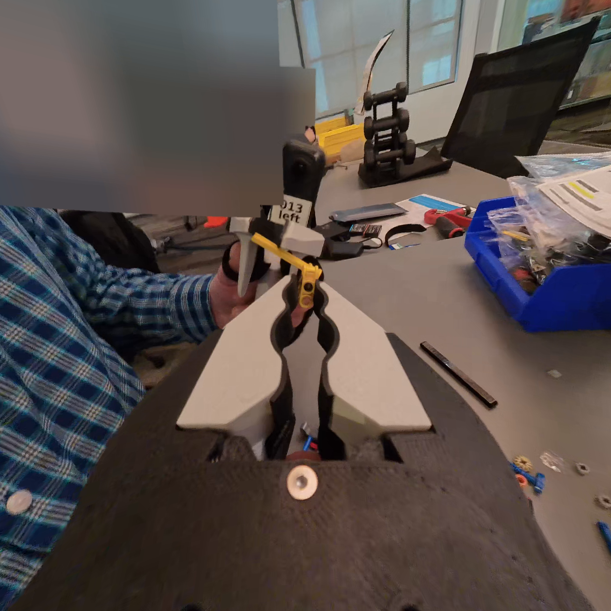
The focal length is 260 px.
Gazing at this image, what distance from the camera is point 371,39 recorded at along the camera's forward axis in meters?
3.70

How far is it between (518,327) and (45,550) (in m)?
0.48

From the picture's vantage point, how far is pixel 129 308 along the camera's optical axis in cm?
30.5

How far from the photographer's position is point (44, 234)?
0.26 meters

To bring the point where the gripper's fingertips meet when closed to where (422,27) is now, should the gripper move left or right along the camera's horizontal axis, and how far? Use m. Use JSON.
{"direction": "right", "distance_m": 1.663}

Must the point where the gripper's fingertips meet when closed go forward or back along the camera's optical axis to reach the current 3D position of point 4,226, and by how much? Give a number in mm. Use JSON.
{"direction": "forward", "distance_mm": 40}

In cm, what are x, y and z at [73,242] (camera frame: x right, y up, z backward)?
(-27.0, 7.3, -29.8)

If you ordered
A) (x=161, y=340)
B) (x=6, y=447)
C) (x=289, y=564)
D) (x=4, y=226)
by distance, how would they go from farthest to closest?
(x=161, y=340) > (x=4, y=226) > (x=6, y=447) > (x=289, y=564)

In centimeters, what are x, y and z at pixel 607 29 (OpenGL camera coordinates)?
(376.3, 344.6, -320.0)

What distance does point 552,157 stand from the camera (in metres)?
0.33

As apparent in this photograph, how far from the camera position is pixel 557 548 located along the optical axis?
18.1 cm

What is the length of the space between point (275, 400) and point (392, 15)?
5486mm

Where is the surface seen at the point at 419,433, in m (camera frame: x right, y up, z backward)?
(0.028, -0.031, -0.062)

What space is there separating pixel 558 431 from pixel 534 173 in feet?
0.99

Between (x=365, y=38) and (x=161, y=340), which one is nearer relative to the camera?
(x=161, y=340)

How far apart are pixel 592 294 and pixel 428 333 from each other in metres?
0.16

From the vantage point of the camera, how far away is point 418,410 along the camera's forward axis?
6.7cm

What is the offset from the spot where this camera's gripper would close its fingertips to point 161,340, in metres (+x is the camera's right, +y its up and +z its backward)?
(-0.179, -0.058, -0.165)

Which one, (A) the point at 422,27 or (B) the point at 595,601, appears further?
(A) the point at 422,27

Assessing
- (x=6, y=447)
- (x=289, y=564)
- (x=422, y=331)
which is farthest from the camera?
(x=422, y=331)

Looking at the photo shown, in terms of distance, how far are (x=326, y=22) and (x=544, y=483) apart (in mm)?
5317

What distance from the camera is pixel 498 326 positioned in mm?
340

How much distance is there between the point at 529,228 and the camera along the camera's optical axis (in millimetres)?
333

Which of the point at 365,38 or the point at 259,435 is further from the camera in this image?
the point at 365,38

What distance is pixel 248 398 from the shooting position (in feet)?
0.23

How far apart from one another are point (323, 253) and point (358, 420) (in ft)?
1.88

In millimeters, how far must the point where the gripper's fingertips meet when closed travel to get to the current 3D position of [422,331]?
271
